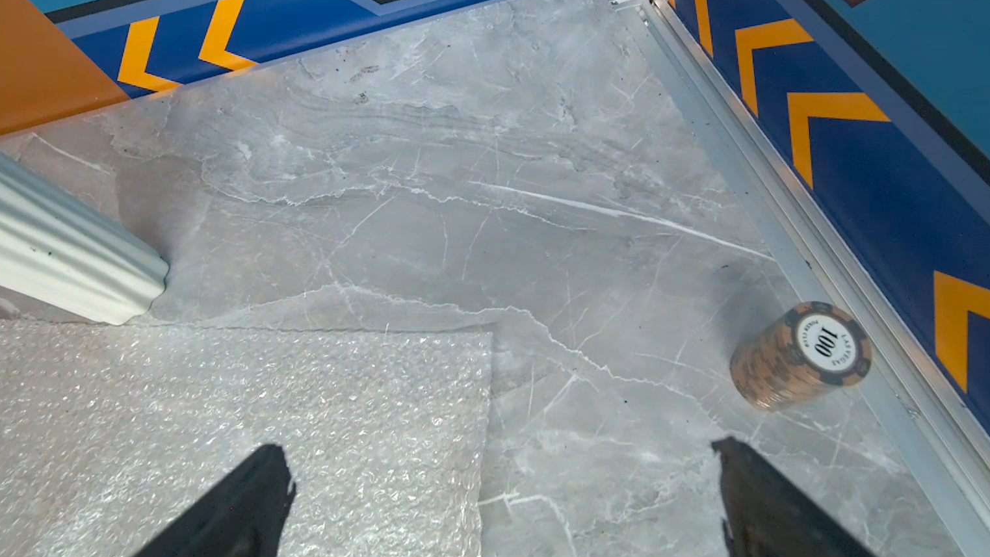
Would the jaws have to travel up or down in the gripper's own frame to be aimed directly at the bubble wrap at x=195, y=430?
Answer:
down
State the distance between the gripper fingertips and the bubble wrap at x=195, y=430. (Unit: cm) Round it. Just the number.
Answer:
29
